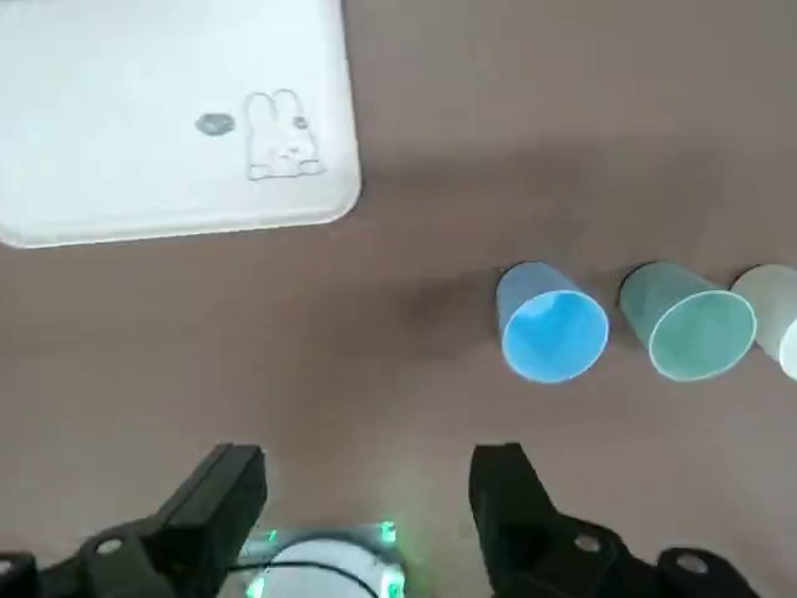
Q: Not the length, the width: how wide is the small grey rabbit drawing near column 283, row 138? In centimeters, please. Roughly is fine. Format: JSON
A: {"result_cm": 5}
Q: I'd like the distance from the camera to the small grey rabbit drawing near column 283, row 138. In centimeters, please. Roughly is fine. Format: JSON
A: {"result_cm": 36}
